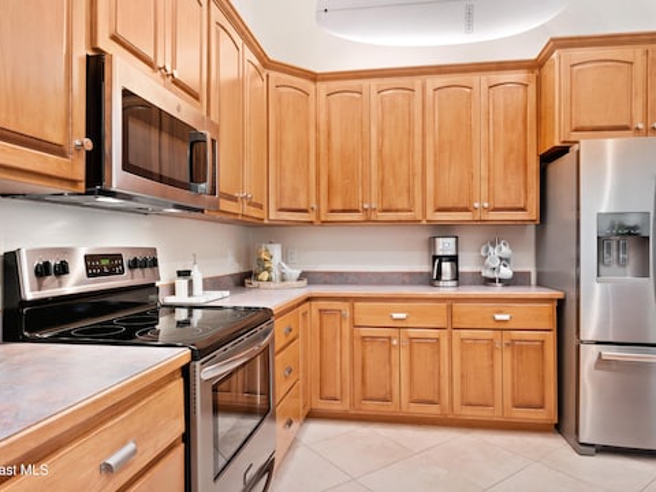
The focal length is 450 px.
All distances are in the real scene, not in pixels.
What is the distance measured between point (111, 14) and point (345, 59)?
240 cm

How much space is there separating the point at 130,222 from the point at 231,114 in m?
0.79

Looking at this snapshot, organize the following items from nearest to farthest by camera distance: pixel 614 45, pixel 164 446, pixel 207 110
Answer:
pixel 164 446 → pixel 207 110 → pixel 614 45

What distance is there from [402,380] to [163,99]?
2.14 m

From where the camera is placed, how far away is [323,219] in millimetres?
3195

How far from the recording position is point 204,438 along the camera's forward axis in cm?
130

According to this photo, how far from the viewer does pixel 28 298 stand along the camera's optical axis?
1396mm

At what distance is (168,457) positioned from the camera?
3.82 feet

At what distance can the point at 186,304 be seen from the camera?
215 cm

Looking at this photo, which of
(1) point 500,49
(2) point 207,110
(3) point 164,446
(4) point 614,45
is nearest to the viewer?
(3) point 164,446

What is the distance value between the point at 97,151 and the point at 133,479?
0.89m

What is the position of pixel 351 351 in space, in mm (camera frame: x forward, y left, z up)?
(2890, -154, -684)

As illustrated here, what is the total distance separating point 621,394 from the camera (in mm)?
2439

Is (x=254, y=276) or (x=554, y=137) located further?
(x=254, y=276)

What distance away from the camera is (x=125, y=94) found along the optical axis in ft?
4.49

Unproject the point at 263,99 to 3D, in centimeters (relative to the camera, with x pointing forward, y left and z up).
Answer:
(293, 43, 96)

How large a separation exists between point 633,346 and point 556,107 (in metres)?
1.44

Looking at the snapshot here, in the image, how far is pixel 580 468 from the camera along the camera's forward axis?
2330 millimetres

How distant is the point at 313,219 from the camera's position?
10.4ft

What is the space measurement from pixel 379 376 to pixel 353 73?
2.06 metres

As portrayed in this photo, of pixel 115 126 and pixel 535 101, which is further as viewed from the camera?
pixel 535 101

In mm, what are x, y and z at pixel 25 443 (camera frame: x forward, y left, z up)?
(689, 465, -303)

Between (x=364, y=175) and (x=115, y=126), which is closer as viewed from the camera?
(x=115, y=126)
